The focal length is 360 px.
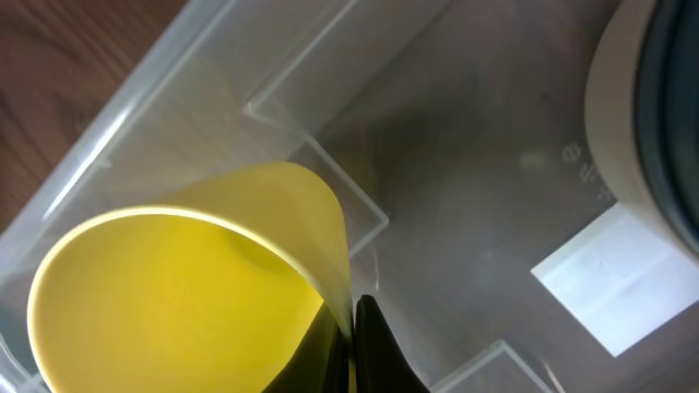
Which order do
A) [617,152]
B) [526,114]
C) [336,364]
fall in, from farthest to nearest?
[526,114], [617,152], [336,364]

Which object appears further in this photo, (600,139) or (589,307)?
(589,307)

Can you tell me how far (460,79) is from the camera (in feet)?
0.629

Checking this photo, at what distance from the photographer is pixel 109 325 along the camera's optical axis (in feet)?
0.336

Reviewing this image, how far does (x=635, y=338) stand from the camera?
202 mm

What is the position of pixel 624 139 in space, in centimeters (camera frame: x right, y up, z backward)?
(9.9, 2.0, -12.5)

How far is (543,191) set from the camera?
0.643 feet

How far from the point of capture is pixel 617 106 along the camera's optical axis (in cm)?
12.8

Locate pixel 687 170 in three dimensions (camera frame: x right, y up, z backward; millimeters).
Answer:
(99, 7, -102)

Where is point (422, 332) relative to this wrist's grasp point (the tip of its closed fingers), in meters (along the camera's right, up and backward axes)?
(0.048, -0.051, -0.126)

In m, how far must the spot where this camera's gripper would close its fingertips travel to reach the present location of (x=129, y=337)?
0.067

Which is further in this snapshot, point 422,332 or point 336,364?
point 422,332

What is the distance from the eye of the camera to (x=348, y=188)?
0.210m

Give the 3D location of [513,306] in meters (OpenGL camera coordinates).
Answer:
(0.100, -0.066, -0.210)

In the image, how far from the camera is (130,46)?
21.4 cm

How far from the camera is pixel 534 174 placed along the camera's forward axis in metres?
0.195

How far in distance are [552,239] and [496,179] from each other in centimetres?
4.7

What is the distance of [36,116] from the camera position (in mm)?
231

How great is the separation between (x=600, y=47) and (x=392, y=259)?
0.147 m

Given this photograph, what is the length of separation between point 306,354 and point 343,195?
148mm

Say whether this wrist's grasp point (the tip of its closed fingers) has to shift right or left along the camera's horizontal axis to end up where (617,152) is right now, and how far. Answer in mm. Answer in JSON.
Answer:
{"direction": "right", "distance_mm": 103}

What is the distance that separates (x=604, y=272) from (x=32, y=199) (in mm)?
368

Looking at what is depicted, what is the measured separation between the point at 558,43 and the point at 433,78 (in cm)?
6.5

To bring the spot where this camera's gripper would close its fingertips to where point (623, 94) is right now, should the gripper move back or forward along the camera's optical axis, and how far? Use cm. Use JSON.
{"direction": "forward", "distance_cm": 2.8}

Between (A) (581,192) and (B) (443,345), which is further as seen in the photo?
(B) (443,345)

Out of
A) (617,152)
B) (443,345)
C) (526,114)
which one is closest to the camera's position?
(617,152)

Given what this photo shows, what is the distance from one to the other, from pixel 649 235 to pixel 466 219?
0.316ft
